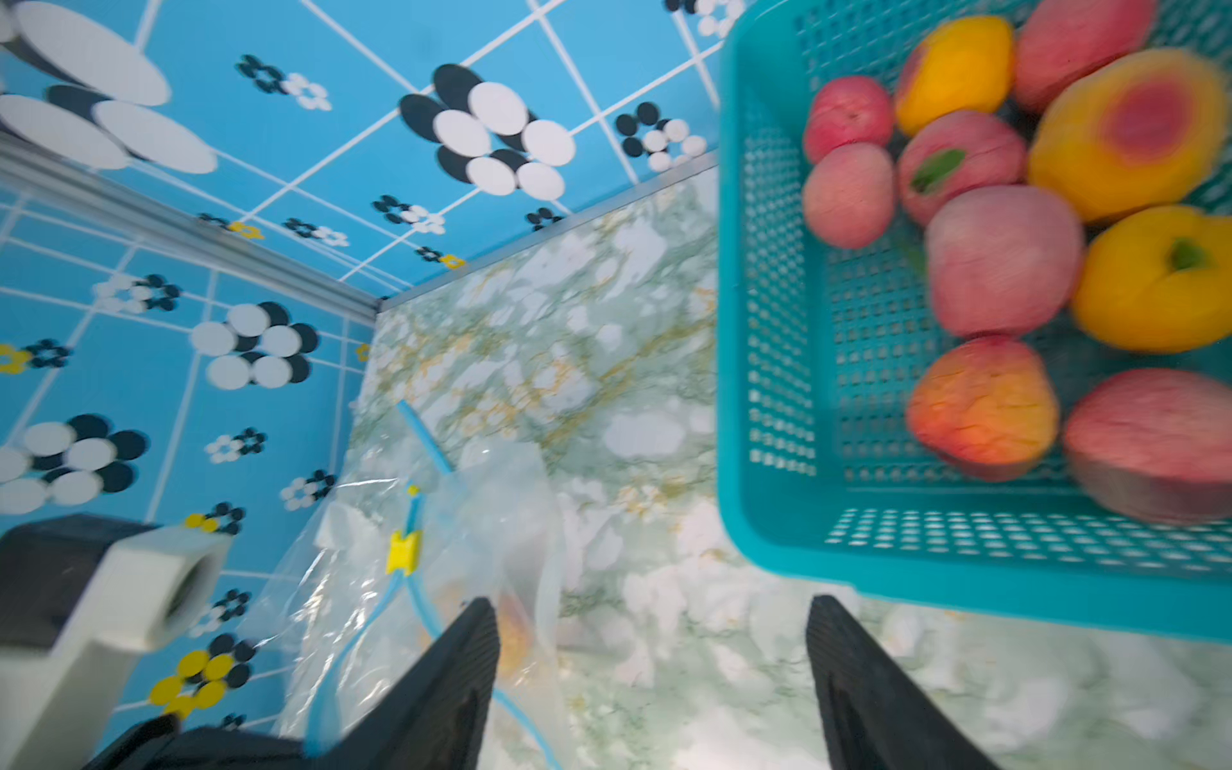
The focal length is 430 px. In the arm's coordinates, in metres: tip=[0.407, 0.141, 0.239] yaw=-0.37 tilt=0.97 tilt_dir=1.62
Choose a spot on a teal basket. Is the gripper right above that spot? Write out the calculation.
Teal basket: at (840, 504)
Spot straight below the gripper: (824, 587)
Error right in the picture ≈ 0.019 m
Error up in the picture ≈ 0.046 m
Picture right, in the arm's axes = (cos(yaw), sin(yaw)) = (cos(-0.37), sin(-0.37)) = (0.932, -0.362)
Picture up, in the arm's axes = (-sin(yaw), cos(yaw)) = (0.362, 0.932)
Move = error right × picture right + error up × picture up = 0.019 × (0.932, -0.362) + 0.046 × (0.362, 0.932) = (0.034, 0.036) m
New position = tip + move = (0.407, 0.141) + (0.034, 0.036) = (0.441, 0.177) m
Distance to move = √(0.034² + 0.036²) = 0.050 m
Lined up (within 0.02 m)? 0.050 ≥ 0.02, so no
